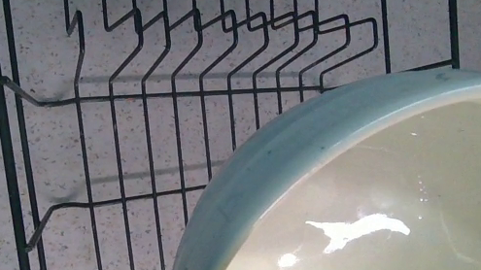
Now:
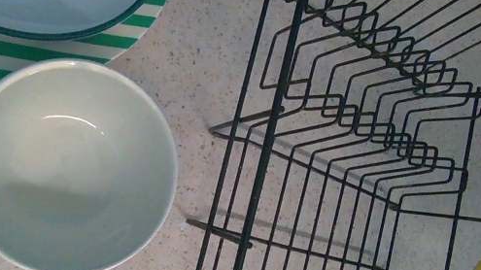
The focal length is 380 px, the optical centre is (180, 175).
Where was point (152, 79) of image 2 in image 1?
out of view
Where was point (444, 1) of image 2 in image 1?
out of view
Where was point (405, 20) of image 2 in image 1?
out of view
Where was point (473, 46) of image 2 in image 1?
out of view
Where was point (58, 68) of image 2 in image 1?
out of view
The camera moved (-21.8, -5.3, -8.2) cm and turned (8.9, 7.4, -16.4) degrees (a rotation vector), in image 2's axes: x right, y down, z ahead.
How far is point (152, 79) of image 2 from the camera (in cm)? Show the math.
Match in image 1: out of view, so can't triangulate
Estimated depth ≈ 31.1 cm
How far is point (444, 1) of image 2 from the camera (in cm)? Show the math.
Match in image 1: out of view, so can't triangulate
Estimated depth ≈ 50.1 cm
